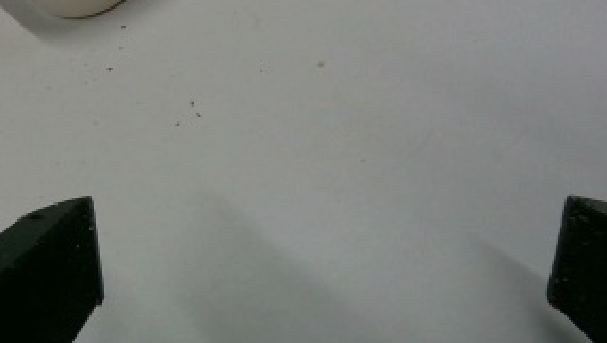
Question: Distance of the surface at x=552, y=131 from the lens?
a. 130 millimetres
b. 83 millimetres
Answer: a

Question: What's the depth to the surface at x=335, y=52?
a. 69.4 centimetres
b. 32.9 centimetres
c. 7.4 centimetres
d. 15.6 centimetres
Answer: d

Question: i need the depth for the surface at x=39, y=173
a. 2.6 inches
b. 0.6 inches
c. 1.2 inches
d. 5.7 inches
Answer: d

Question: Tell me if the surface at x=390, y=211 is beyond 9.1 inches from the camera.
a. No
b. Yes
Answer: a

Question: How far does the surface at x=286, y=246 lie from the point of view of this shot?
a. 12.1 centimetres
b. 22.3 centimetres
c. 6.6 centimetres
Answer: a

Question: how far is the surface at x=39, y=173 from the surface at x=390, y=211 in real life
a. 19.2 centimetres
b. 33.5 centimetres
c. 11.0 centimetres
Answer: c

